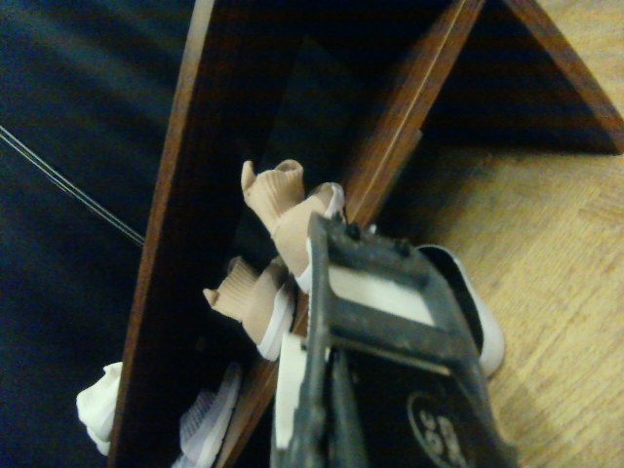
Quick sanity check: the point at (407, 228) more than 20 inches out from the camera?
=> no
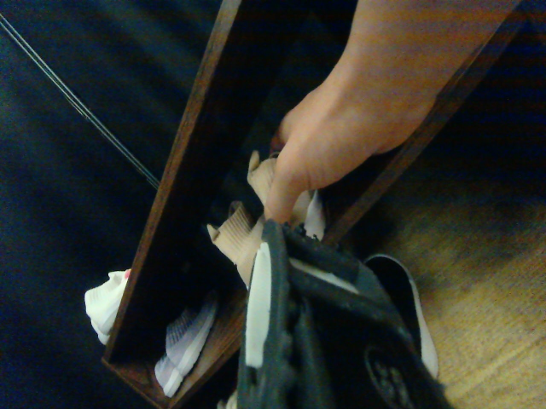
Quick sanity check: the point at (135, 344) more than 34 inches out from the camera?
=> no
